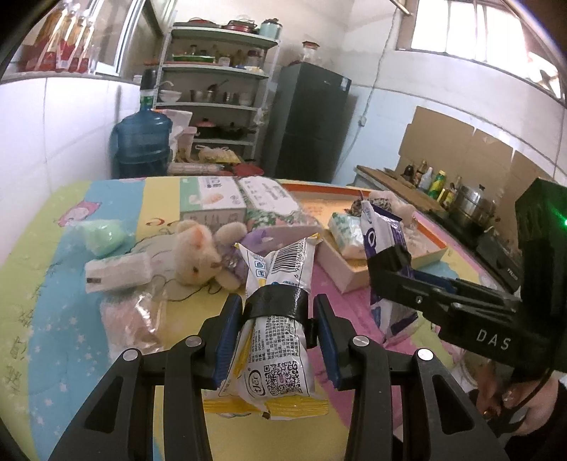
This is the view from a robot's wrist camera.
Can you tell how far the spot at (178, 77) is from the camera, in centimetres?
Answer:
145.3
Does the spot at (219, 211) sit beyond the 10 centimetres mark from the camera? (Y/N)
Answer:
Y
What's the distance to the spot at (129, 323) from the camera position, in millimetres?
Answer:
119
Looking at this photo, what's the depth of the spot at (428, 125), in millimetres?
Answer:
1205
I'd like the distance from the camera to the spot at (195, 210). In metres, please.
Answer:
0.189
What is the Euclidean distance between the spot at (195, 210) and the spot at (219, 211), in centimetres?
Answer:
2.3
